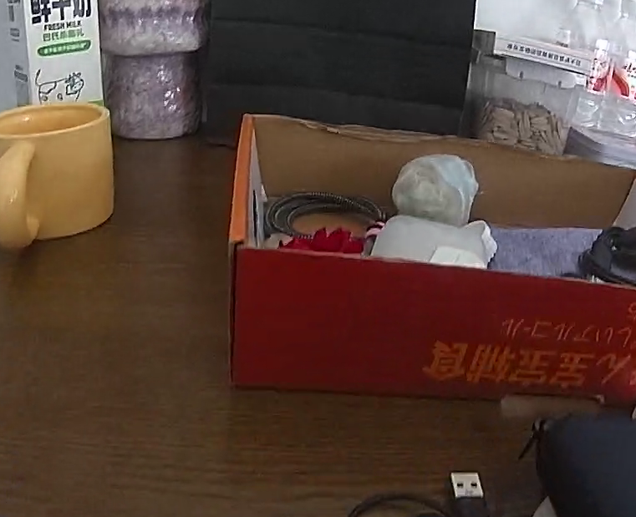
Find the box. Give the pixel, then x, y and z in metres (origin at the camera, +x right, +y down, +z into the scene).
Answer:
(465, 343), at (0.064, 0.035, 0.265)

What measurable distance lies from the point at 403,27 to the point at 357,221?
237 mm

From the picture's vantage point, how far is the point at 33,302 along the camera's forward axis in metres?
0.320

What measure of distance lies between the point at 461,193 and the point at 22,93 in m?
0.414

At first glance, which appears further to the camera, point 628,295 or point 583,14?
point 583,14

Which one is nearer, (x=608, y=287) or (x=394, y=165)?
(x=608, y=287)

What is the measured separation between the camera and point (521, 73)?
0.570 meters

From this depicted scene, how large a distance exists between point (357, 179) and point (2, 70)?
1.591ft

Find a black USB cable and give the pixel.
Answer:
[469,489]

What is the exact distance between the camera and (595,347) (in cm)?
27.0

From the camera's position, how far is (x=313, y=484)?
0.225m

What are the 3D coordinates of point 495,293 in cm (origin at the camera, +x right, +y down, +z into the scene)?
(7.4, 1.3, 25.3)

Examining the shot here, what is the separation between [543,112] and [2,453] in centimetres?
57.8

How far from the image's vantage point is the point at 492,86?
23.50 inches

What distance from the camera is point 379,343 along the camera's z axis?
0.860 feet

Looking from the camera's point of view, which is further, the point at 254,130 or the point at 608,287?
the point at 254,130

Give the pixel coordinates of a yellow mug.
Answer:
(47, 185)

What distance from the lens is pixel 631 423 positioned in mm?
219

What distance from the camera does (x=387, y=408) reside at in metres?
0.270

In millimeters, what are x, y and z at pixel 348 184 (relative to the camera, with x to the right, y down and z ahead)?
(24, -56, 464)
